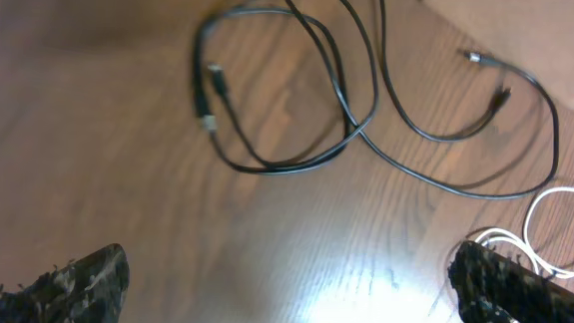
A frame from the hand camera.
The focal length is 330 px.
As for the spot at <434, 126> and the spot at <153, 97>, the farther away is the spot at <434, 126>.
For the spot at <460, 210> versus the spot at <230, 12>, closer to the camera is the spot at <230, 12>.
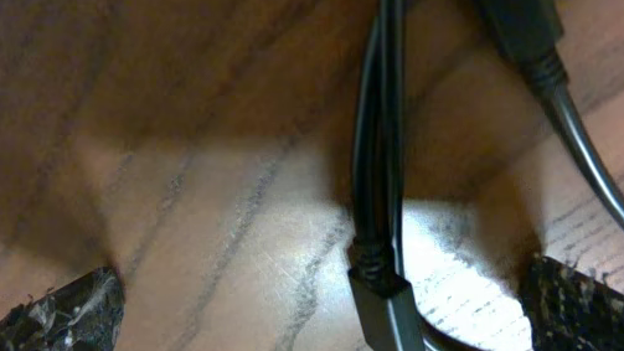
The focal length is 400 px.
For the spot at <537, 48> versus the spot at <205, 299>, closer to the camera is the spot at <537, 48>.
